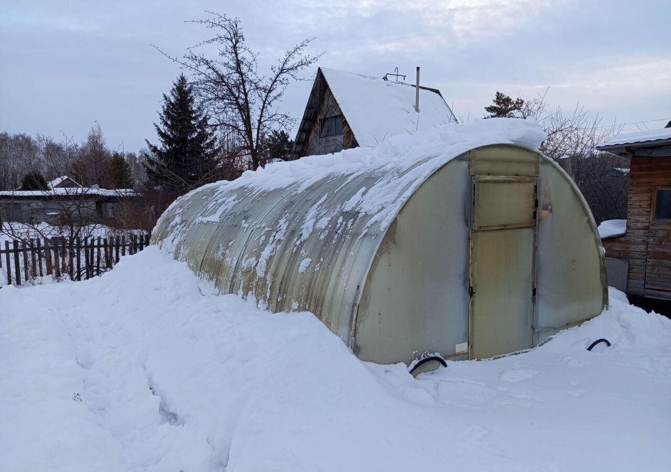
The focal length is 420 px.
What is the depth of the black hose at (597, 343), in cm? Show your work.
Opposite edges: (586, 349), (611, 343)
True span ≈ 32.6 cm
Span in pixels = sqrt((611 - 586)^2 + (349 - 343)^2) = 26 px
Distance = focal length * true span / span in pixels = 420 * 32.6 / 26 = 526.6 cm
